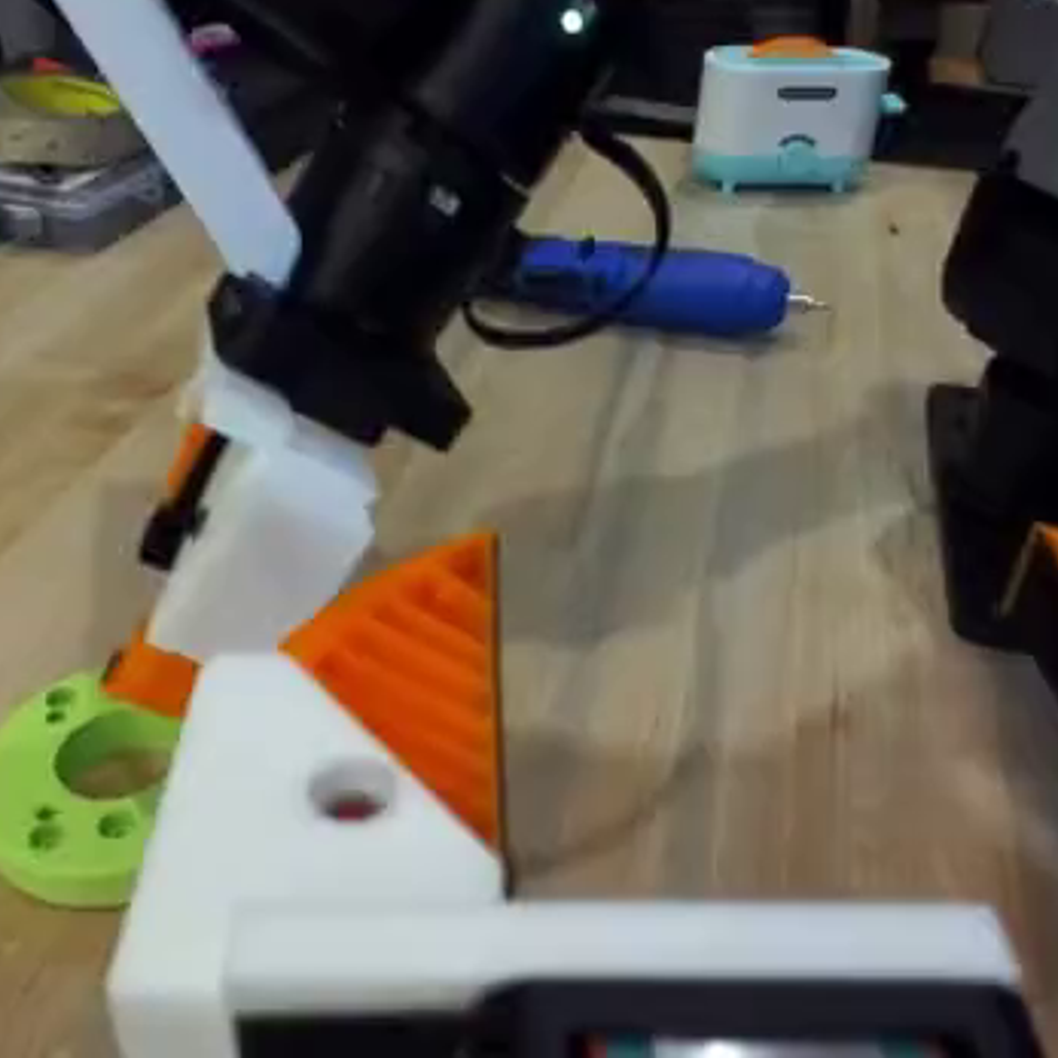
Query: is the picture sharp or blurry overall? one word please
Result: blurry
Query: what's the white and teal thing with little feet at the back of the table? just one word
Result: toaster
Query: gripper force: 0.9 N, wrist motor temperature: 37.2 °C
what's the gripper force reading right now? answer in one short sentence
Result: the gripper force is 0.9 N.
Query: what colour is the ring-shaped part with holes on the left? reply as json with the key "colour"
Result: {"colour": "green"}
Query: Width across the small toy toaster at pixel <797, 114>, please. Report lengths in millimeters.
Result: about 134 mm
